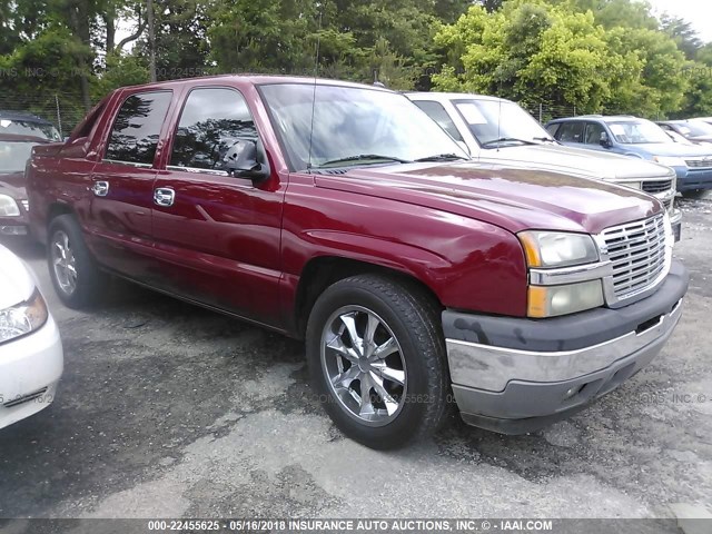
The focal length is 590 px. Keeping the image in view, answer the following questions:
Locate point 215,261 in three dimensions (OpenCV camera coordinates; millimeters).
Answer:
(-830, -30, 3494)

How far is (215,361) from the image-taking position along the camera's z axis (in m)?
3.91

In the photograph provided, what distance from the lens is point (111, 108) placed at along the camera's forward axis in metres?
4.59

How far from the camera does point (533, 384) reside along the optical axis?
234 centimetres

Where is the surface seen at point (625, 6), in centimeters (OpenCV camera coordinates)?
(1237, -1197, 2719)

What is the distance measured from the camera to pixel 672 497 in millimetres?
2492

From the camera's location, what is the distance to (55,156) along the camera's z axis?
5.05m

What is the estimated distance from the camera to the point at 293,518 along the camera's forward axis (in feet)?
7.80

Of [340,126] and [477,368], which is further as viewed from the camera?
[340,126]

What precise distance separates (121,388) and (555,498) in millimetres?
2483

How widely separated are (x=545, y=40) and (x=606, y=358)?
1675 cm

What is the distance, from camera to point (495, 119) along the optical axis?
23.6 ft

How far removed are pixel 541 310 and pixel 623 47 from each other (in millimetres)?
23746

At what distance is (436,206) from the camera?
2553 mm

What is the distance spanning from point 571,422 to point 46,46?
21290 millimetres

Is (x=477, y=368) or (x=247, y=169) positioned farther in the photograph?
(x=247, y=169)

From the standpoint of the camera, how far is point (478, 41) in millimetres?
20891

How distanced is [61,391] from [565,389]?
9.26 feet

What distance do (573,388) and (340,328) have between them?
110cm

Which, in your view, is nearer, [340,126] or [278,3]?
[340,126]

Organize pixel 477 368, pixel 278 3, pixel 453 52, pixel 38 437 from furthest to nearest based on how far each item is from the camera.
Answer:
pixel 453 52
pixel 278 3
pixel 38 437
pixel 477 368

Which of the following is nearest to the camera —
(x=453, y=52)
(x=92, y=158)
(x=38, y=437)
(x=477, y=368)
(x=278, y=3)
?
(x=477, y=368)

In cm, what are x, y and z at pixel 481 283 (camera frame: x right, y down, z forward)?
(51, 7, 239)
